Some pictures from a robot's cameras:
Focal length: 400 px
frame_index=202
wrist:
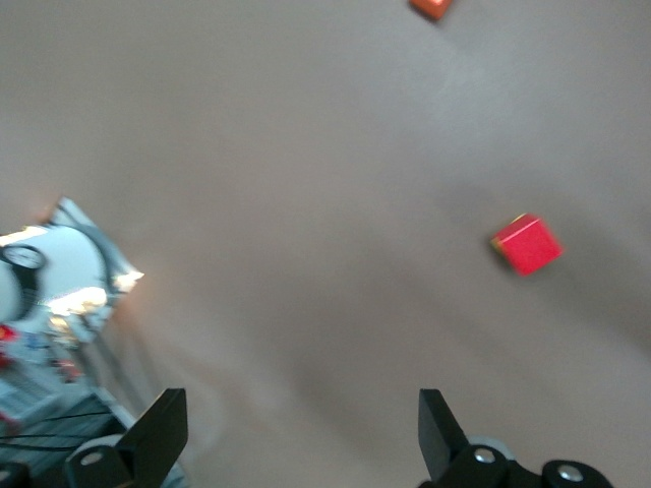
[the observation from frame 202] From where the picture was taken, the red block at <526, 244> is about 487 mm away.
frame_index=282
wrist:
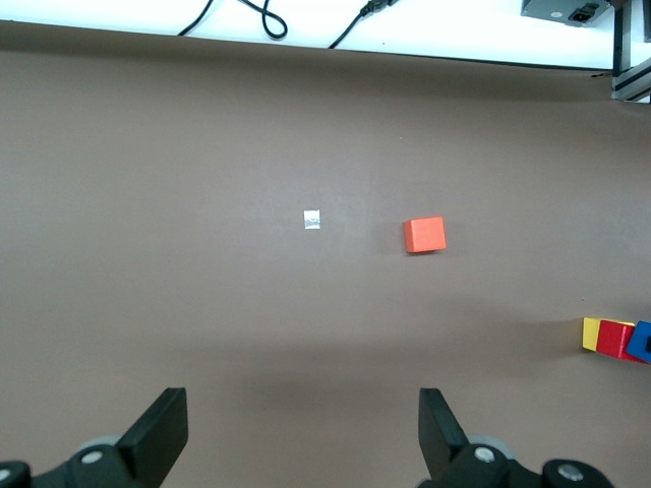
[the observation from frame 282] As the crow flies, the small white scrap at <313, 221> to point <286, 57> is 270 mm.
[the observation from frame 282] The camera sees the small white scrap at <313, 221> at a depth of 629 mm.
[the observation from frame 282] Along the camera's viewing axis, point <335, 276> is 629 mm out.
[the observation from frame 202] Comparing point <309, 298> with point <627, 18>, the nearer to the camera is point <627, 18>.
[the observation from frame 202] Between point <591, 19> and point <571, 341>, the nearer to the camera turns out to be point <591, 19>.
